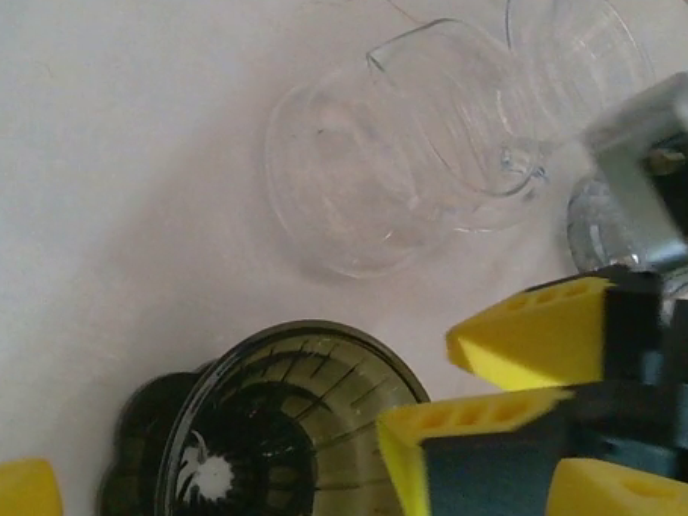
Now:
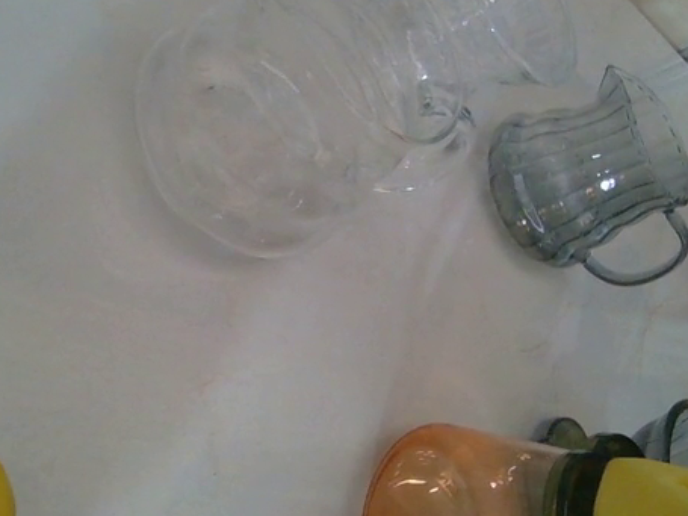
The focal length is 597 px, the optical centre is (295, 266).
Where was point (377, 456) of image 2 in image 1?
hidden
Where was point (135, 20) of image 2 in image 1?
[272, 75]
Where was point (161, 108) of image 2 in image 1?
[285, 147]
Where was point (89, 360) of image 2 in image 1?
[214, 341]
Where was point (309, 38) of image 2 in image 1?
[411, 94]
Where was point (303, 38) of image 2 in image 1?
[406, 94]
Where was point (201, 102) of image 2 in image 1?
[317, 144]
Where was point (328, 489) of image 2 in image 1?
hidden
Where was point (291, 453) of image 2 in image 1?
hidden
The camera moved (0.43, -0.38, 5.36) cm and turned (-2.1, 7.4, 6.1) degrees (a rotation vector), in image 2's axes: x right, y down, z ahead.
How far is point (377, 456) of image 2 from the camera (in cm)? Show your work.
Match in image 1: hidden, so can't triangulate
Estimated depth ≈ 27.3 cm
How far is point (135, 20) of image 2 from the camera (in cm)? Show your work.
Match in image 1: (272, 75)
Lens distortion: small
With the camera's turn undone = (272, 75) rotated by (2.1, -7.4, -6.1) degrees = (171, 55)
Shift in x = 171 - 135 = 36 px
Pixels from centre = 171 - 295 = -124 px
Depth = (focal length × move right - pixels from centre × move ahead) / shift = (597 × 0.43 - (-124) × 5.36) / 36 = (256.71 - (-664.64)) / 36 = 921.35 / 36 = 25.6 cm
